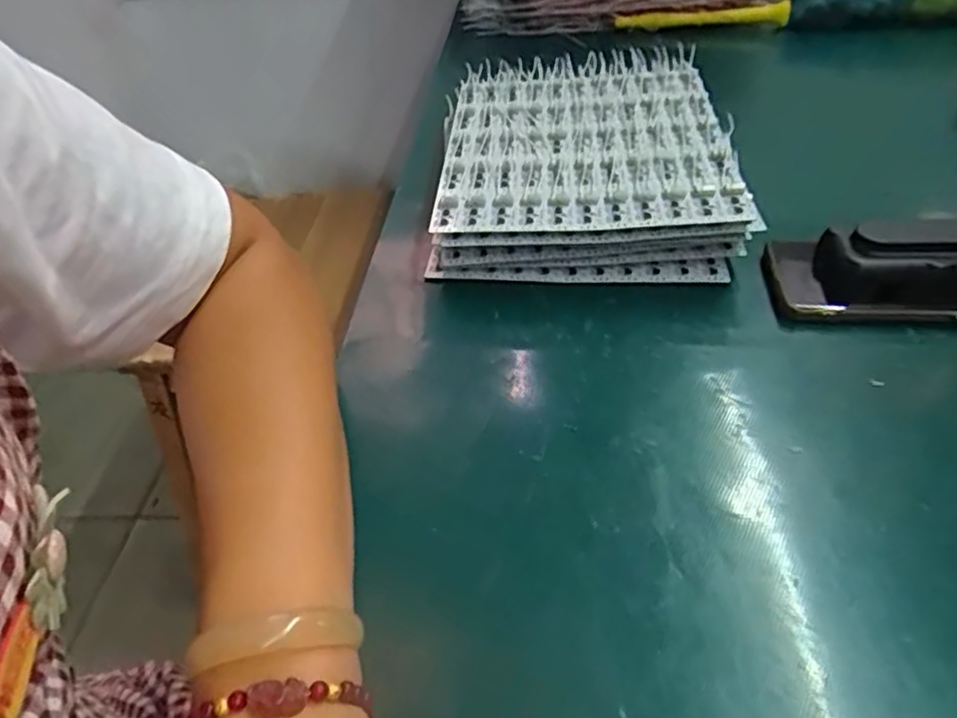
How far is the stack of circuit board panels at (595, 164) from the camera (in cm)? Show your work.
Endpoints: (427, 226), (764, 226)
Physical span: about 26.2 cm
Span in pixels = 764 - 427 = 337 px
Focal length: about 680 px
Depth = focal length * physical span / span in pixels = 680 * 26.2 / 337 = 52.9 cm
